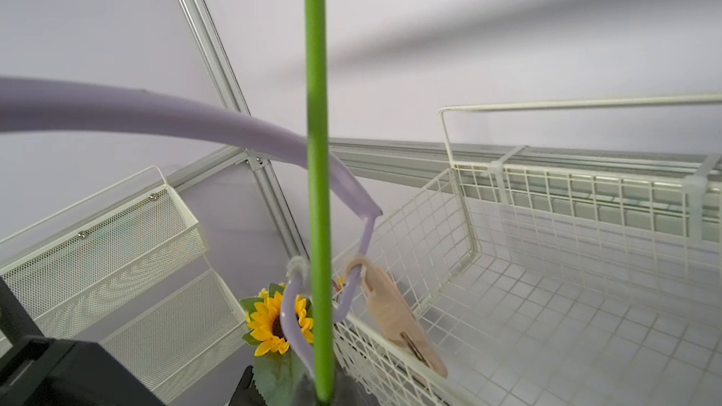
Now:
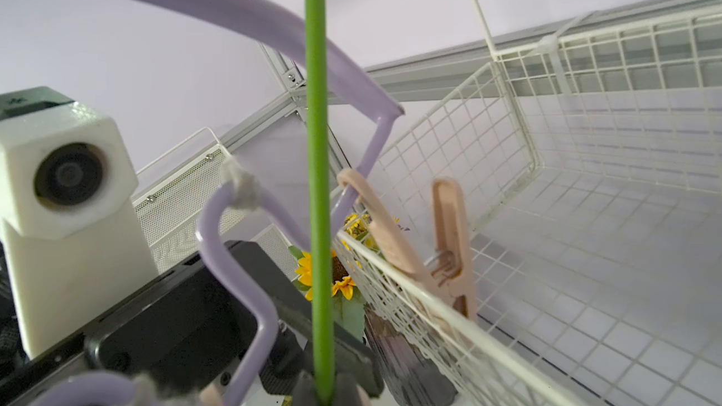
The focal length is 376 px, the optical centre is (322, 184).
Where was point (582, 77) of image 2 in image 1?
[517, 194]
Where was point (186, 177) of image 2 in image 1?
[126, 215]
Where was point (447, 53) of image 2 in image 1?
[407, 147]
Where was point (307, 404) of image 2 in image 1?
on the gripper
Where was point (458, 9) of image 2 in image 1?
[421, 116]
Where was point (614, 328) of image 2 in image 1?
[521, 392]
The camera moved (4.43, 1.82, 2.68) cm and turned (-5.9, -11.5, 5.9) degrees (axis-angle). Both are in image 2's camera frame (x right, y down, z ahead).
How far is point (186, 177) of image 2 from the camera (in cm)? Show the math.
In image 1: (126, 215)
Lens distortion: small
With the camera's turn undone = (126, 215) rotated by (5.9, 11.5, -5.9) degrees = (216, 190)
Disparity in x = 216 - 186 = 30 px
Pixels from centre = 216 - 322 = -106 px
Depth = (focal length * move right - pixels from centre * move ahead) / disparity = (376 * 4.43 - (-106) * 2.68) / 30 = (1665.68 - (-284.08)) / 30 = 1949.76 / 30 = 65.0 cm
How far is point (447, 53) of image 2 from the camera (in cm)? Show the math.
In image 1: (407, 147)
Lens distortion: small, but non-square pixels can throw off triangulation
Estimated depth: about 30.3 cm
